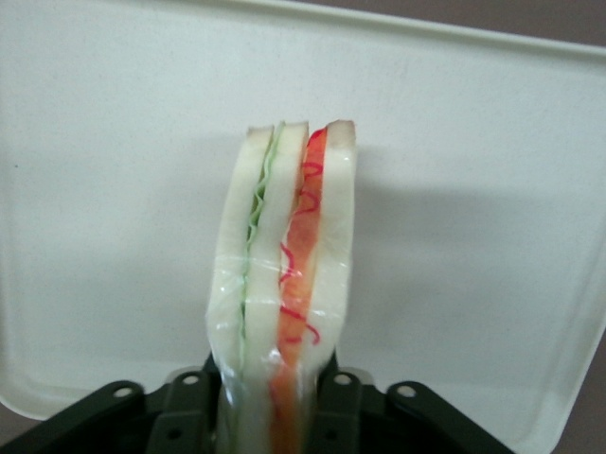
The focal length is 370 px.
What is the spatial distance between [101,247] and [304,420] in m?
0.169

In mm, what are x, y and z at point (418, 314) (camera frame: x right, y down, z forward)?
(71, 51, 228)

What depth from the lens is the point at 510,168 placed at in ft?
0.662

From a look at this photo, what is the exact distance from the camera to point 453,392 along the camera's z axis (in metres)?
0.245

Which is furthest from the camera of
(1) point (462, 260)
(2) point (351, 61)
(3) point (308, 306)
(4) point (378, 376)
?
(4) point (378, 376)

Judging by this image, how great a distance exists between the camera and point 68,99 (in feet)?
0.641

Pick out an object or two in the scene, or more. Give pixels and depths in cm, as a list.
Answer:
- sandwich (283, 284): 11.9 cm

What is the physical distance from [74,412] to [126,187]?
0.137m

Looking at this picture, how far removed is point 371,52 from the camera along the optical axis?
0.612 ft

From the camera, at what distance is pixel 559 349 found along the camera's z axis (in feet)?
0.767

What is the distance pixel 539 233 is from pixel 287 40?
177 mm

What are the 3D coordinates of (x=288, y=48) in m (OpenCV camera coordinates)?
(-0.009, -0.094, 0.187)

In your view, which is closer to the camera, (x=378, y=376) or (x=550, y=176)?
(x=550, y=176)

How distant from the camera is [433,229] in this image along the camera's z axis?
0.697 feet

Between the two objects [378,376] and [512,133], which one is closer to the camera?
[512,133]

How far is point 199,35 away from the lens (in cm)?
18.6

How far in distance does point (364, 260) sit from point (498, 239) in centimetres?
7.9

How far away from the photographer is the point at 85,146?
0.202 meters
